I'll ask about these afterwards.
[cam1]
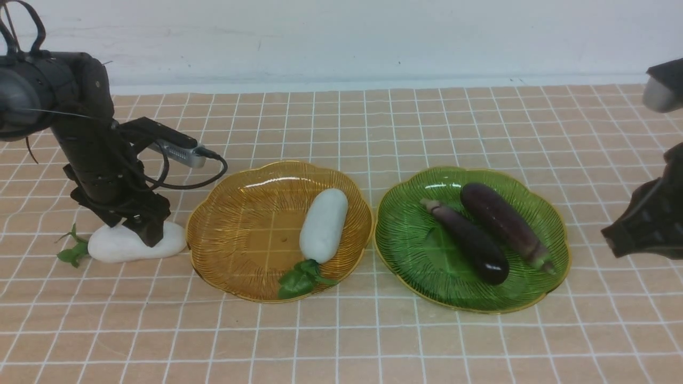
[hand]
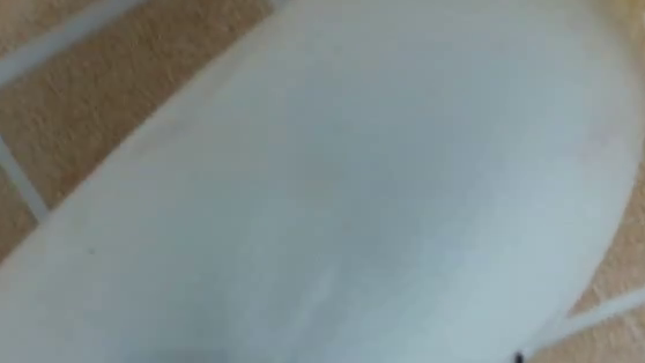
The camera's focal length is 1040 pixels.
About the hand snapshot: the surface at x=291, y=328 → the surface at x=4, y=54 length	7 centimetres
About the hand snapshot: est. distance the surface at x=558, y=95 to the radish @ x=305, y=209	3 centimetres
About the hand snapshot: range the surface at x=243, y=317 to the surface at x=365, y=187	2 centimetres
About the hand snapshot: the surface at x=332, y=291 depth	11 centimetres
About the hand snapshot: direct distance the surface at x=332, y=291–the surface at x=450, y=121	2 centimetres
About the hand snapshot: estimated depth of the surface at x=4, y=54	15 centimetres
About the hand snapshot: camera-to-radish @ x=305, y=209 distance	11 centimetres
